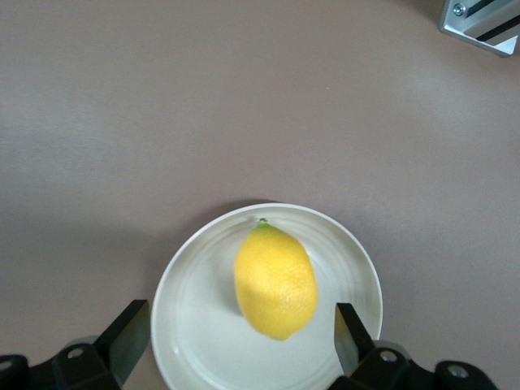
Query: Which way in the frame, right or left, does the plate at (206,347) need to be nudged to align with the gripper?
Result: Right
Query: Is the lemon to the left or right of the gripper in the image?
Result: Right
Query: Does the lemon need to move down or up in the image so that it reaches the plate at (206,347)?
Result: Down
